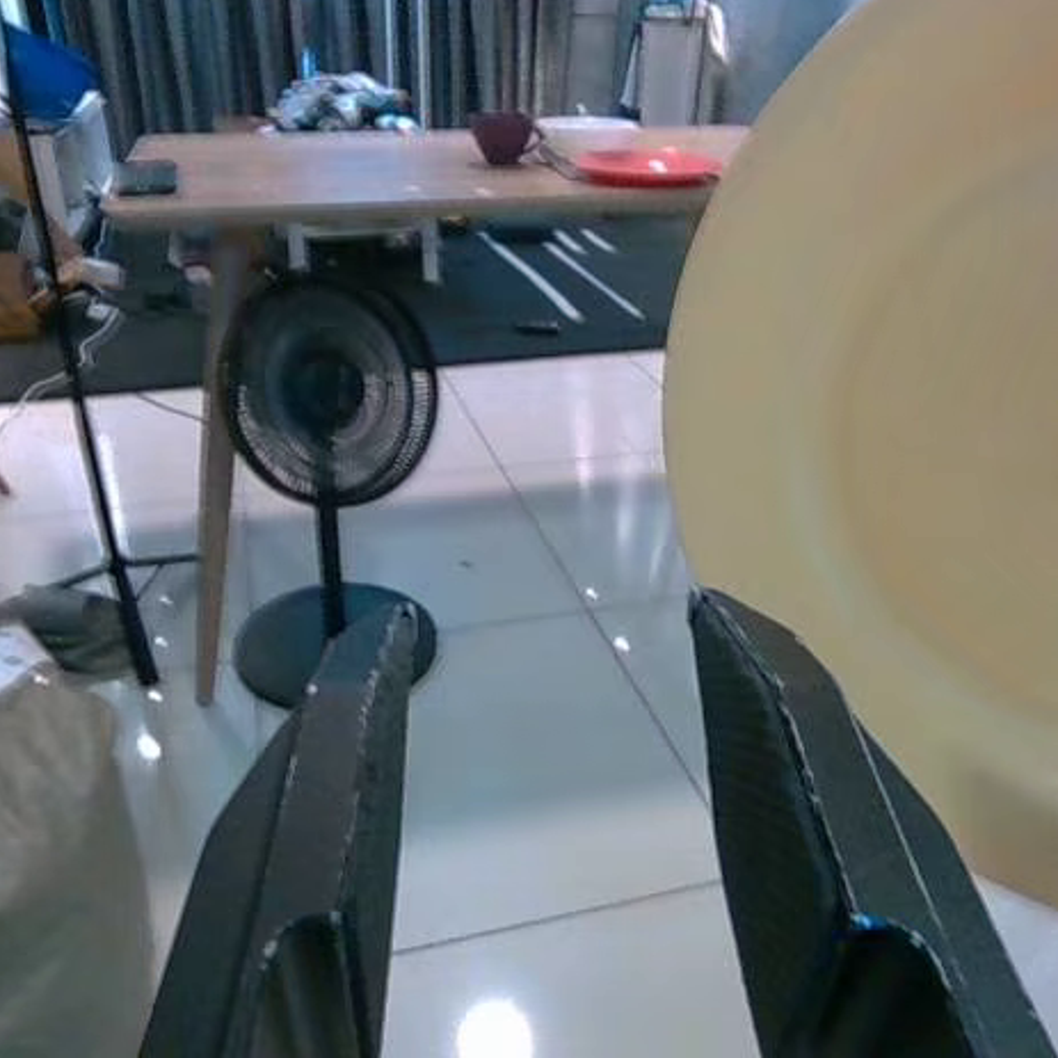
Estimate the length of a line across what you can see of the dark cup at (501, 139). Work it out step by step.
True span ≈ 8.5 cm
Opposite edges: (476, 139), (540, 139)
Span in pixels = 540 - 476 = 64 px
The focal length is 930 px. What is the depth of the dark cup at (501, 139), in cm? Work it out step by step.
Depth = focal length · true span / span in pixels = 930 · 8.5 / 64 = 123.5 cm
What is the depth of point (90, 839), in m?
0.749
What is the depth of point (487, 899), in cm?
100.0
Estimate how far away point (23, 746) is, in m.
0.782
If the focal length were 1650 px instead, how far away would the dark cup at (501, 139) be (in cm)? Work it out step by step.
Depth = focal length · true span / span in pixels = 1650 · 8.5 / 64 = 219.1 cm
